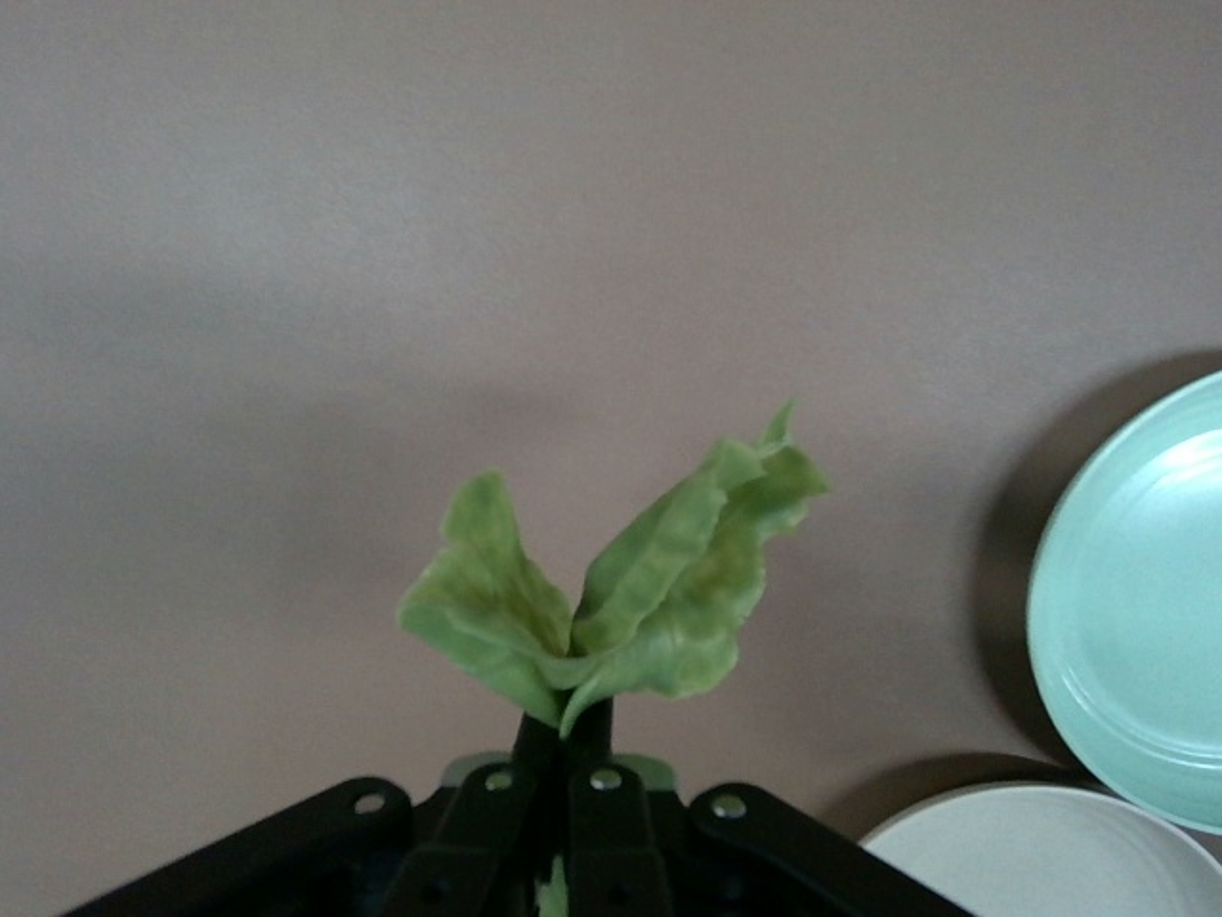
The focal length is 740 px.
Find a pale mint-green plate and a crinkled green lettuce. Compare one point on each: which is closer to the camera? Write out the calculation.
Pale mint-green plate: at (1127, 583), depth ≈ 30.4 cm
Crinkled green lettuce: at (673, 591), depth ≈ 14.2 cm
Depths: 14.2 < 30.4
Closer: crinkled green lettuce
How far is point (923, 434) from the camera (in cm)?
30.8
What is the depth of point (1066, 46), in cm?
28.1
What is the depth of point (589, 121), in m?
0.295
